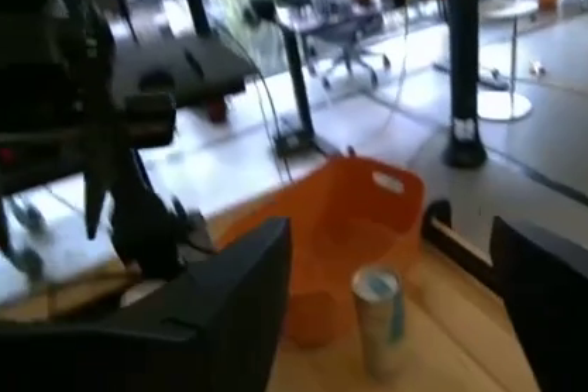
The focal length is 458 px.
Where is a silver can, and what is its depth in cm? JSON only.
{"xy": [375, 302], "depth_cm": 46.3}
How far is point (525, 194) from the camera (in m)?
2.211
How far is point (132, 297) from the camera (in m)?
0.549
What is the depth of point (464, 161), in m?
2.457
